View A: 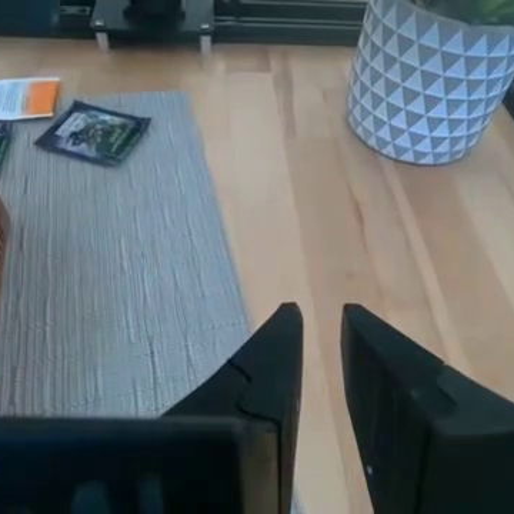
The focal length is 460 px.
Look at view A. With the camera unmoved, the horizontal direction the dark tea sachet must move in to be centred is right.
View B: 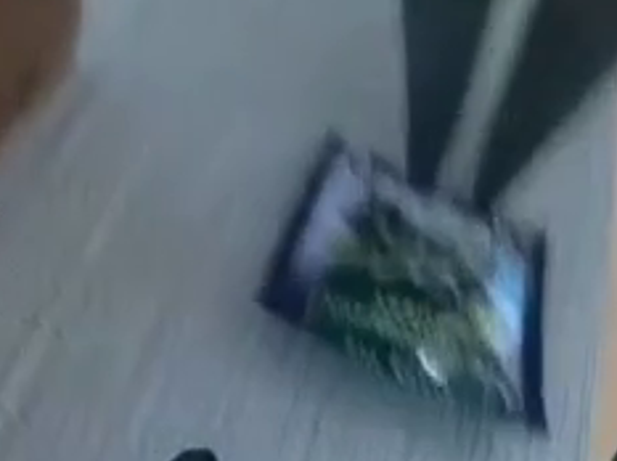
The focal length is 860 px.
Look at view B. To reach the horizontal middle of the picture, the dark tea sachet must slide left.
